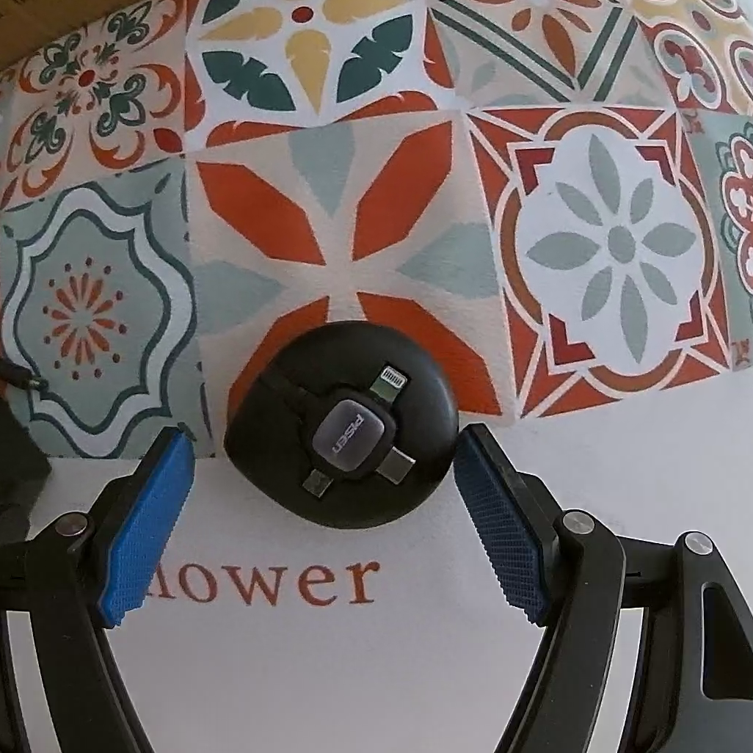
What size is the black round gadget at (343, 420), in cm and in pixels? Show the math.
True size ≈ 5.2 cm
Edges: (270, 362), (432, 491)
Size in the image = √((432 - 270)² + (491 - 362)²) = 207 px
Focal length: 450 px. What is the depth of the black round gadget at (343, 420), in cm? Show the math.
Depth = focal length × true size / size in the image = 450 × 5.2 / 207 = 11.3 cm
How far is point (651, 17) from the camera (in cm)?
12.1
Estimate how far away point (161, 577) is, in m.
0.14
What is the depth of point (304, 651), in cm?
12.9
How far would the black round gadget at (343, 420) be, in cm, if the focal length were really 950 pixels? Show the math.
Depth = focal length × true size / size in the image = 950 × 5.2 / 207 = 23.9 cm
